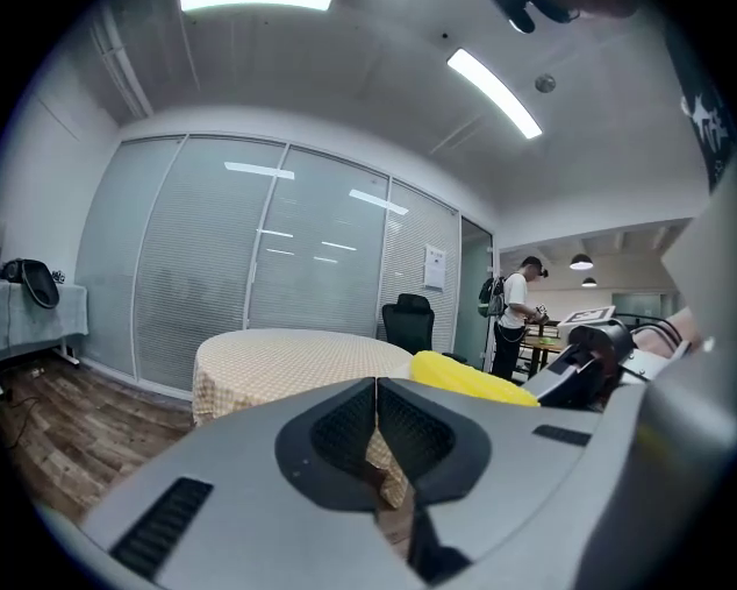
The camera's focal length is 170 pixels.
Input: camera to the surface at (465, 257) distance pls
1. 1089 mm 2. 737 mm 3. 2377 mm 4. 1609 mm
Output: 3. 2377 mm
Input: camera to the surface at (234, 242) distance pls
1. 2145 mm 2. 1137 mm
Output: 2. 1137 mm
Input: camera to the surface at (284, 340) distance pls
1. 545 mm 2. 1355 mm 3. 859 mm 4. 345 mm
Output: 3. 859 mm
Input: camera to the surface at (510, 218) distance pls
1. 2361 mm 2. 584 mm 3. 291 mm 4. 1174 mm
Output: 1. 2361 mm
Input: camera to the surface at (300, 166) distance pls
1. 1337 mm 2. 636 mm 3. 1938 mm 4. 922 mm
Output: 1. 1337 mm
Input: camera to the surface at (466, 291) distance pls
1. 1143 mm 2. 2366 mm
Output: 2. 2366 mm
